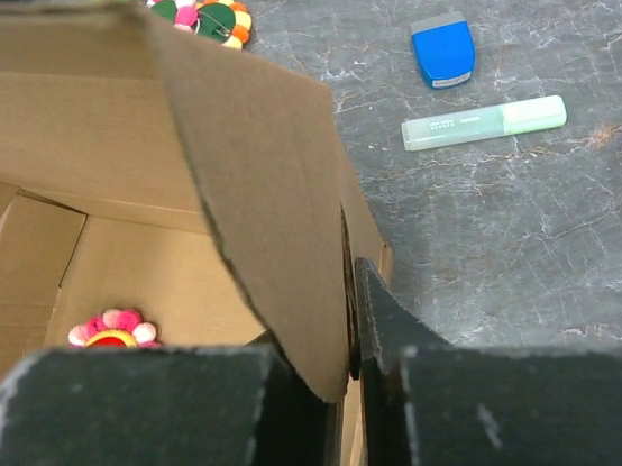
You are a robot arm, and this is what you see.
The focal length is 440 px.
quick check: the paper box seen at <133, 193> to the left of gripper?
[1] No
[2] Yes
2
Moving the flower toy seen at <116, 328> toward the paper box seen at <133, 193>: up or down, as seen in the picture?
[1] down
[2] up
2
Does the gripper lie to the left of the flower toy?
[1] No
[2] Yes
1
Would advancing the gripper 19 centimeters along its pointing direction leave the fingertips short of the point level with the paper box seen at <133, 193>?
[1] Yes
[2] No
2
